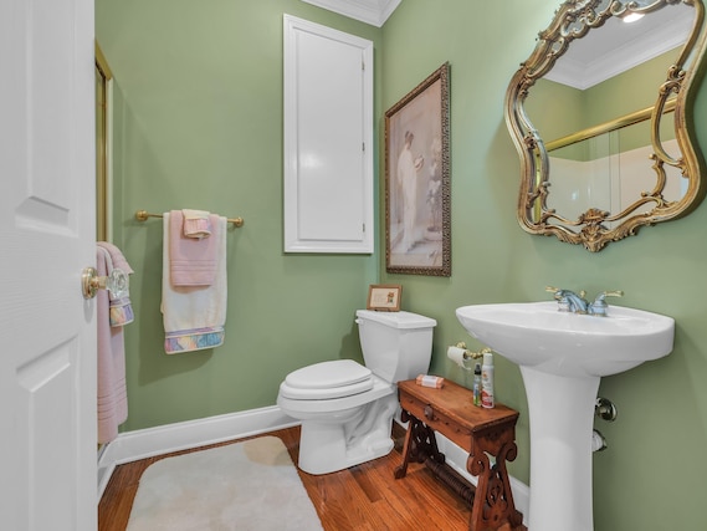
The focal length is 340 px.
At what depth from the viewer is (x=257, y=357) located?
2045mm

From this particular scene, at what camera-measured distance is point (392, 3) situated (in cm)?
219

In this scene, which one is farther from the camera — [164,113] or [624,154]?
[164,113]

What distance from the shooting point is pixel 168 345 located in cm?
177

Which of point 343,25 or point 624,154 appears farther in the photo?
point 343,25

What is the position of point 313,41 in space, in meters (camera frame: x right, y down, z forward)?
(-0.25, -1.43, 2.17)

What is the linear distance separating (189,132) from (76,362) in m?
1.61

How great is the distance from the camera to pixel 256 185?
2051 mm

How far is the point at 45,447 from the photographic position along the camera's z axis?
51cm

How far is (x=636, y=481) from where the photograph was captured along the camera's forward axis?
0.97 meters

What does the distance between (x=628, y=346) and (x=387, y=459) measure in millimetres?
1317

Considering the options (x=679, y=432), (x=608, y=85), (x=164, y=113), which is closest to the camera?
(x=679, y=432)

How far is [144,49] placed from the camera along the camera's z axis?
1.83m

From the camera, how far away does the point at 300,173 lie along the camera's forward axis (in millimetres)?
2131

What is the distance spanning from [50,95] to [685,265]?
142 cm

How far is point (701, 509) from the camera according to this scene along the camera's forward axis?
2.75 ft

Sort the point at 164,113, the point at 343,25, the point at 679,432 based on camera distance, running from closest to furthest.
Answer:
1. the point at 679,432
2. the point at 164,113
3. the point at 343,25

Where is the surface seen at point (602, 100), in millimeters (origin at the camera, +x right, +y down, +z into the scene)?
(825, -547, 1083)

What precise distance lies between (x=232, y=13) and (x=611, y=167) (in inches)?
84.4

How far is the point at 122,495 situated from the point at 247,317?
0.94 metres

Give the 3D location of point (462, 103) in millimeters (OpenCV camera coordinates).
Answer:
(532, -781, 1609)

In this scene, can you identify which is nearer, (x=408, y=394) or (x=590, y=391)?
(x=590, y=391)

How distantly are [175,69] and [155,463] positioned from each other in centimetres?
207
